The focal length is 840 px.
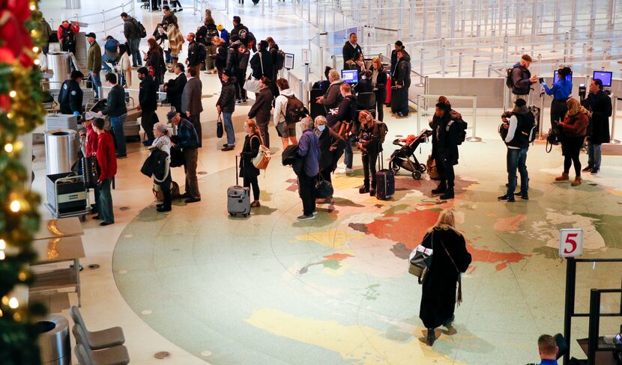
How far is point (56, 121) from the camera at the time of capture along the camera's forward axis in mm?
14484

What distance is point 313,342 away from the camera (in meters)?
8.07

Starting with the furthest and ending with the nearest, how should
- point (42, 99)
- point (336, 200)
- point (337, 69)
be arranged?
point (337, 69) > point (336, 200) > point (42, 99)

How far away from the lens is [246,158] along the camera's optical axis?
38.6 ft

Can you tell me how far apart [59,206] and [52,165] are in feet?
6.60

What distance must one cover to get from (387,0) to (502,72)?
9861 millimetres

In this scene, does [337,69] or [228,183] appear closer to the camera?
[228,183]

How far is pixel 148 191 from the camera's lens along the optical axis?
12922 millimetres

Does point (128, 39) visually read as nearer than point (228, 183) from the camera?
No

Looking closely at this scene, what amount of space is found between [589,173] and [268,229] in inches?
222

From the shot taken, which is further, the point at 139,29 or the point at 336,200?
the point at 139,29

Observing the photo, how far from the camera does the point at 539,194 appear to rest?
41.1 ft

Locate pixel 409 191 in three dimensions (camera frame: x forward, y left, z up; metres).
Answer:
(12.80, -1.50, -0.13)

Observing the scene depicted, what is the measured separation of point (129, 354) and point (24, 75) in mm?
5868

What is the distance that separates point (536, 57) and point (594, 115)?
43.9ft

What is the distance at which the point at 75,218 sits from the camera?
30.9 ft

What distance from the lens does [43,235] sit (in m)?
8.83

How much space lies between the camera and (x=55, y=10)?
37.1 metres

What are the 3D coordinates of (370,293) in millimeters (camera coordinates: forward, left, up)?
(9125, -647, -1208)

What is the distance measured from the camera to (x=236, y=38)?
20.4 metres

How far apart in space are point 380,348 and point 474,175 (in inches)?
243

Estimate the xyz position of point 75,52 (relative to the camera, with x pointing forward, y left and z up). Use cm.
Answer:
(2202, 617, 340)

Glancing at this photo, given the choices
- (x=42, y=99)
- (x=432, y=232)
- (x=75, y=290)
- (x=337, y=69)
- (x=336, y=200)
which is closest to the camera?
(x=42, y=99)
